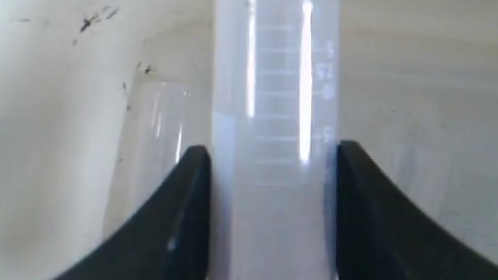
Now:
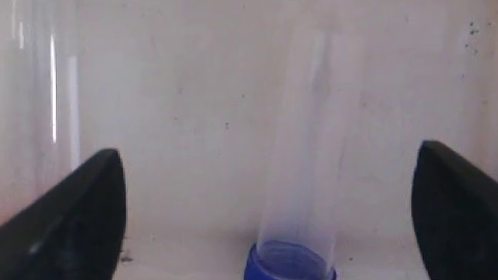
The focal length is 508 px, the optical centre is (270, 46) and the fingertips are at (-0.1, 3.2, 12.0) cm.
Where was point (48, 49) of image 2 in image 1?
[176, 138]
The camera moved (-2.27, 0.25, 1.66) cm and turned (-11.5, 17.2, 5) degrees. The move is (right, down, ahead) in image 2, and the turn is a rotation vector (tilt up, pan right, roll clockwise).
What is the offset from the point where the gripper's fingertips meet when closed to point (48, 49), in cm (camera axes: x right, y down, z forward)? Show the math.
Same point in image 1: (176, 138)
Lens distortion: small
Without the rotation = (176, 138) rotated by (11.5, -17.2, -5) degrees = (12, 54)
Parallax in x = 12 - 48 = -36 px
Pixels from centre = 12 - 270 = -258 px
Depth = (focal length × move right - pixels from centre × move ahead) / parallax = (508 × (-2.27) - (-258) × 1.66) / (-36) = (-1153.16 - (-428.28)) / (-36) = -724.88 / (-36) = 20.1 cm
Right of the camera = (x - centre x) × depth / focal length = (48 - 270) × 20.1 / 508 = -8.8 cm
Down from the camera = (y - centre y) × depth / focal length = (49 - 46) × 20.1 / 508 = 0.1 cm
From the fingertips = (right, down, depth) - fingertips = (-8.8, 0.1, 20.1) - (-0.1, 3.2, 12.0) = (-8.7, -3.1, 8.1) cm
Would the fingertips close on that exact spot? no
